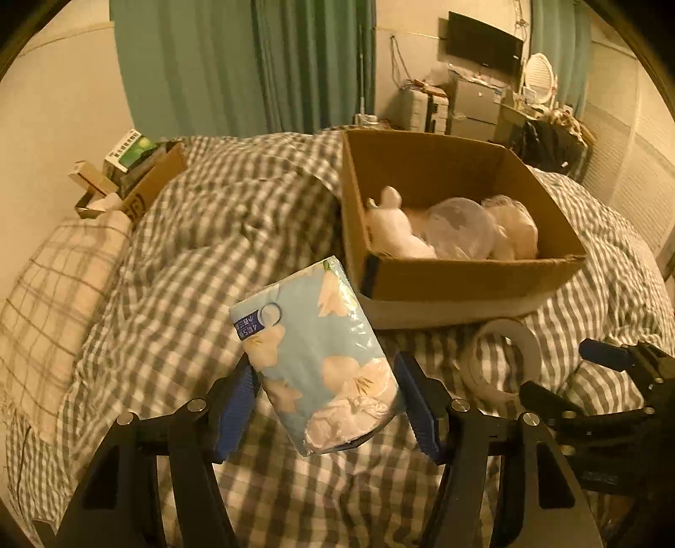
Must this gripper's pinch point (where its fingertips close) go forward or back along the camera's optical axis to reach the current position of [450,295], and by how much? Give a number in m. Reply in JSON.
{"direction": "forward", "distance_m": 0.045}

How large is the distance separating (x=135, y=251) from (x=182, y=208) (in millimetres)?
90

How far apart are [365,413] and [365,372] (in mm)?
16

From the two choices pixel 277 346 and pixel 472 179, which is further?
pixel 472 179

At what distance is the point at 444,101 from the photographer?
4.404 ft

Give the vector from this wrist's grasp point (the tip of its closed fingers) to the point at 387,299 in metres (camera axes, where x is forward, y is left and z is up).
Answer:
(0.045, -0.035, 0.026)

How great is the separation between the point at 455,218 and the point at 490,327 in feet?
0.357

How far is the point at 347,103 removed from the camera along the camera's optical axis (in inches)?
64.14

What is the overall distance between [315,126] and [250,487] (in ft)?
7.197

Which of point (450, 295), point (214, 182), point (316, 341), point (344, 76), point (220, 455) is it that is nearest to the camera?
point (220, 455)

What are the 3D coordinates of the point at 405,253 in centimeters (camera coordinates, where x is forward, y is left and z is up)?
(16.6, -4.6, 2.2)

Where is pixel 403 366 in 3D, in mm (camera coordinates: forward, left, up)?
(99, -27, -32)

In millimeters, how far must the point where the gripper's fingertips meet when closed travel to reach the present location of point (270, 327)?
45

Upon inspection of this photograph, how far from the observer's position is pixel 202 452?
54 mm

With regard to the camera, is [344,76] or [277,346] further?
[344,76]

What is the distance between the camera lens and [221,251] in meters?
0.232

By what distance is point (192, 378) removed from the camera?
15.5cm

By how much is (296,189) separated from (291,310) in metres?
0.211

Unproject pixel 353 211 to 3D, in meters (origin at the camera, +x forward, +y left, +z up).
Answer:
(0.183, -0.013, 0.054)

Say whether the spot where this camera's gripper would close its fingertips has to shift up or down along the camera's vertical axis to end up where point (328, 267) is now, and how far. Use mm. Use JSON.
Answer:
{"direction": "up", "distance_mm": 42}

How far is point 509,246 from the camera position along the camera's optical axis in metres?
0.200

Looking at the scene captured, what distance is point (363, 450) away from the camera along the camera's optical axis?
0.533 feet

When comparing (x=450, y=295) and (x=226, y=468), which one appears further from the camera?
(x=450, y=295)

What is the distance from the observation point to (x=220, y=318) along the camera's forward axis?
191mm

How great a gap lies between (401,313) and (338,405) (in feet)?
0.392

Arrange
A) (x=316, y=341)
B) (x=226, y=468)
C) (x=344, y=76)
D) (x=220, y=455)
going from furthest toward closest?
(x=344, y=76)
(x=226, y=468)
(x=316, y=341)
(x=220, y=455)

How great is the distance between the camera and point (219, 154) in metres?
0.310
